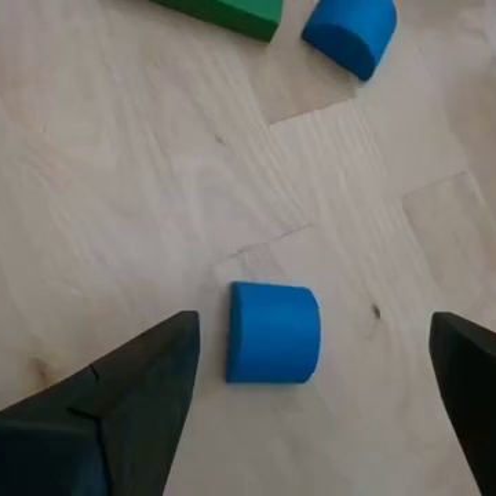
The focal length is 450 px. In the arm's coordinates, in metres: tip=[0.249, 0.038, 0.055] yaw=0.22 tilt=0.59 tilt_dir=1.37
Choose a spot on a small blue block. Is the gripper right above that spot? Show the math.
Small blue block: at (273, 332)
Where the gripper would land: (267, 325)
Gap right in the picture: about 0.002 m
Gap up in the picture: about -0.001 m
Picture right, in the arm's axes = (cos(yaw), sin(yaw)) = (cos(0.22), sin(0.22)) = (0.976, 0.218)
Picture up, in the arm's axes = (-sin(yaw), cos(yaw)) = (-0.218, 0.976)
Move = gap right * picture right + gap up * picture up = 0.002 * (0.976, 0.218) + (-0.001) * (-0.218, 0.976) = (0.002, -0.001) m
Target = tip + move = (0.249, 0.038) + (0.002, -0.001) = (0.251, 0.037) m
Distance to move = sqrt(0.002^2 + (-0.001)^2) = 0.002 m
Lined up (within 0.02 m)? 0.002 < 0.02, so yes
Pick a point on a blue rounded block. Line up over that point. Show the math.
Blue rounded block: at (349, 32)
Where the gripper would land: (267, 325)
Gap right in the picture: about 0.036 m
Gap up in the picture: about 0.122 m
Picture right, in the arm's axes = (cos(yaw), sin(yaw)) = (cos(0.22), sin(0.22)) = (0.976, 0.218)
Picture up, in the arm's axes = (-sin(yaw), cos(yaw)) = (-0.218, 0.976)
Move = gap right * picture right + gap up * picture up = 0.036 * (0.976, 0.218) + 0.122 * (-0.218, 0.976) = (0.009, 0.127) m
Target = tip + move = (0.249, 0.038) + (0.009, 0.127) = (0.258, 0.165) m
Distance to move = sqrt(0.009^2 + 0.127^2) = 0.127 m
Lined up before moving (within 0.02 m)? 0.127 >= 0.02, so no
